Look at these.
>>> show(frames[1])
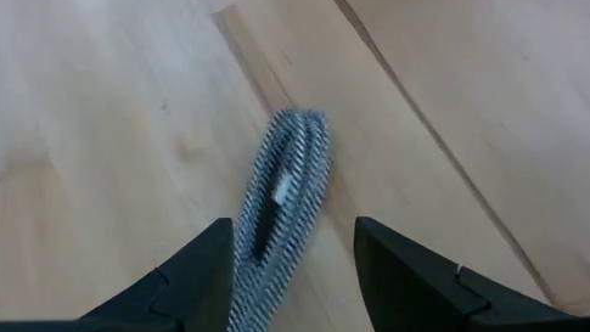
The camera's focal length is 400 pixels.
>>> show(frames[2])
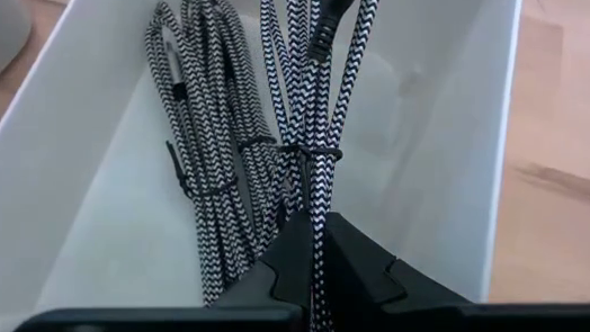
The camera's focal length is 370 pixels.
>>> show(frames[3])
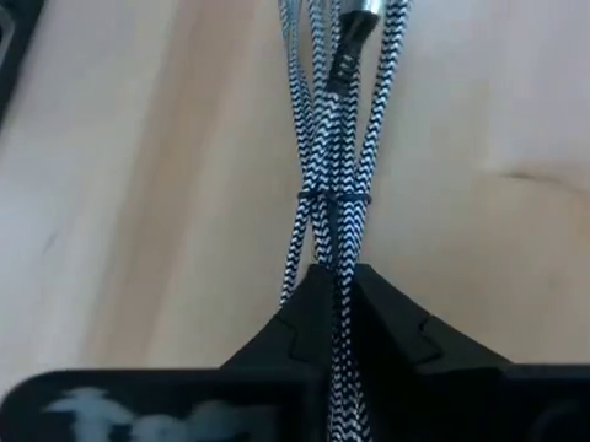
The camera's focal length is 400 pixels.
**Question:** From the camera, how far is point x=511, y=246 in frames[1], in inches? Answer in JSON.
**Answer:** {"answer_in": 4.9}

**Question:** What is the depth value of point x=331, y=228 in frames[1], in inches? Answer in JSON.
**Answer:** {"answer_in": 5.2}

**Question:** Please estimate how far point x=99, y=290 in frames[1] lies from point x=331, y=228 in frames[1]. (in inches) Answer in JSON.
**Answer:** {"answer_in": 3.5}

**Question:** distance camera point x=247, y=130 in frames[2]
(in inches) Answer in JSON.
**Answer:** {"answer_in": 5.9}

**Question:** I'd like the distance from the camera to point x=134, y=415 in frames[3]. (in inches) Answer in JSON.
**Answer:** {"answer_in": 1.4}

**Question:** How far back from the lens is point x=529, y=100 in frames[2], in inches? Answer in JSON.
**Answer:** {"answer_in": 7.3}

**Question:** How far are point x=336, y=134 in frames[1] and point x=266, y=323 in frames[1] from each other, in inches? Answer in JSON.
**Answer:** {"answer_in": 2.6}

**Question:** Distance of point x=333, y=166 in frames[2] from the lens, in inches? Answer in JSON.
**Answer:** {"answer_in": 4.1}

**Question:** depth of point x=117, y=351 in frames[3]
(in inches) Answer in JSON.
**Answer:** {"answer_in": 5.4}

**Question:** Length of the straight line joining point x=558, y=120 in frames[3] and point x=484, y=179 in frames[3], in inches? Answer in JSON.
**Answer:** {"answer_in": 1.1}

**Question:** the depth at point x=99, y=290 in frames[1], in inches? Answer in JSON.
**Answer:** {"answer_in": 5.5}

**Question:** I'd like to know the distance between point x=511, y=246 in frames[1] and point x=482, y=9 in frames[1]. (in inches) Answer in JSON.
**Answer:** {"answer_in": 3.1}

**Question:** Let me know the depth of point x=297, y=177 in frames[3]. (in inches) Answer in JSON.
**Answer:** {"answer_in": 5.2}

